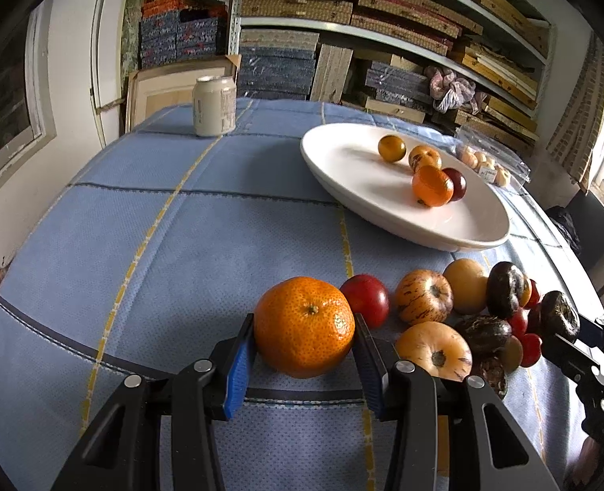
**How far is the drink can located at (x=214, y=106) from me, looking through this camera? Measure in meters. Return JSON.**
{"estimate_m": 0.28}

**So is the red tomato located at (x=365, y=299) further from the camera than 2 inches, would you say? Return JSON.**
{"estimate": true}

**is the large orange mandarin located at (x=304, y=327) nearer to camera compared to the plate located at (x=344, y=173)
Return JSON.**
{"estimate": true}

